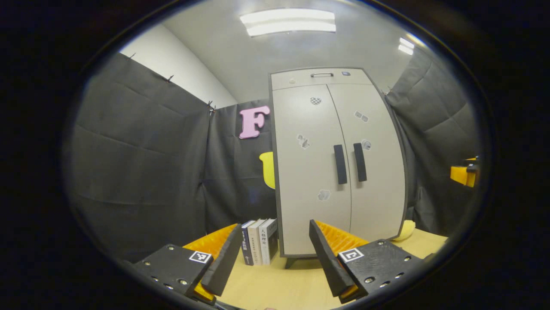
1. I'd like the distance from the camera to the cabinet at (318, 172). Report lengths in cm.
~47.7 centimetres
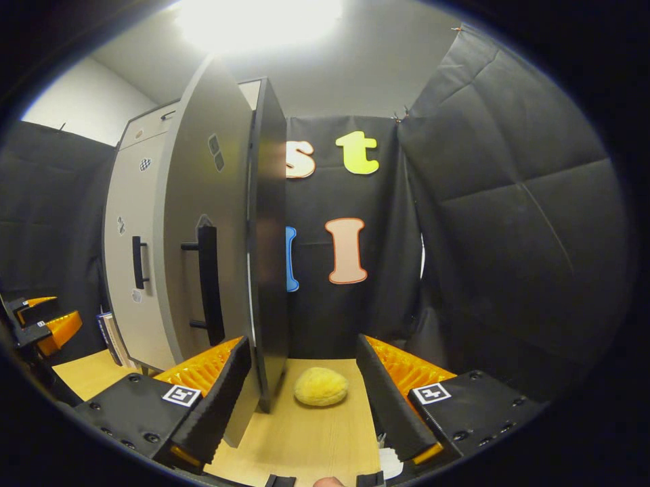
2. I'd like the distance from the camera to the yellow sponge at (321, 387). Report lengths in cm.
~18.1 centimetres
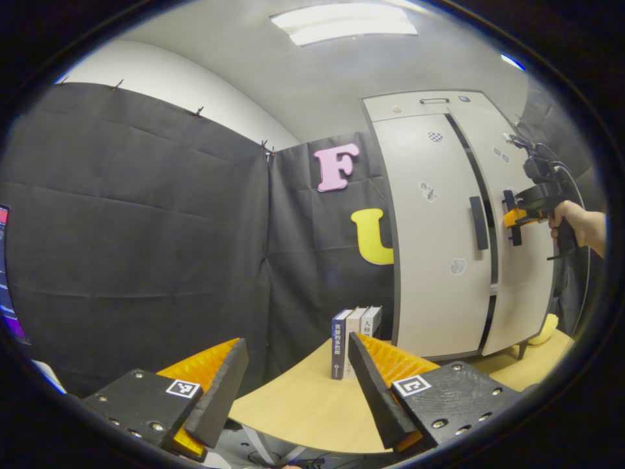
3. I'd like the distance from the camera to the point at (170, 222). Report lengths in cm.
~73.6 centimetres
